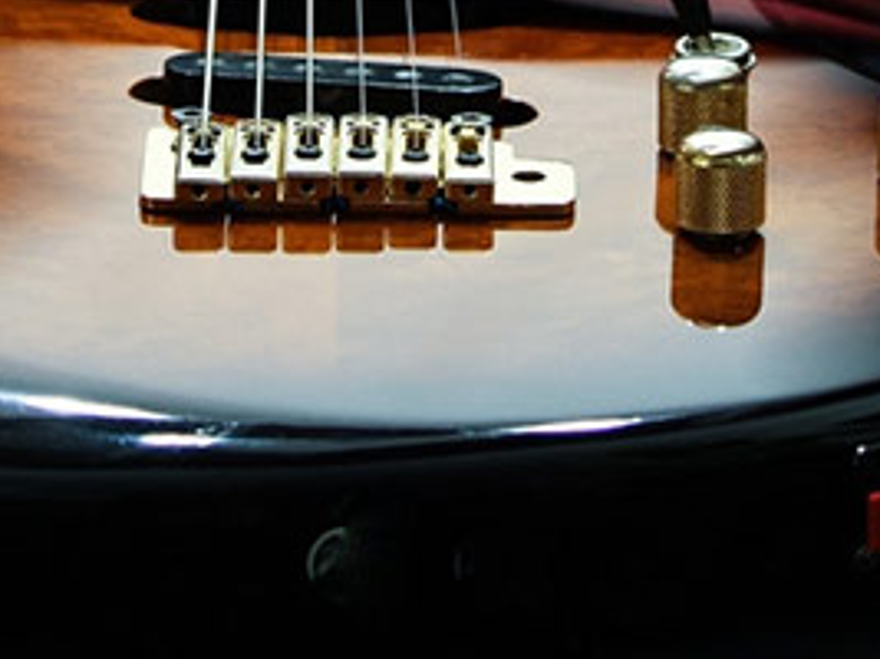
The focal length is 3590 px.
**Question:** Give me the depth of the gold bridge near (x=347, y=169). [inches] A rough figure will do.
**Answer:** 27 in

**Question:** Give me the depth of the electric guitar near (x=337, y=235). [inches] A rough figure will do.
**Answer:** 27 in

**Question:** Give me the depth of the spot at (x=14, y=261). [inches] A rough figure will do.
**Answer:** 26 in

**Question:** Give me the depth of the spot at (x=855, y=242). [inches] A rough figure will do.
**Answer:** 27 in

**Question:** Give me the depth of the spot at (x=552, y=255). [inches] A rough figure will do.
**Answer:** 26 in

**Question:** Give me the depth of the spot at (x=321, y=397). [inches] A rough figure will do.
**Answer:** 24 in

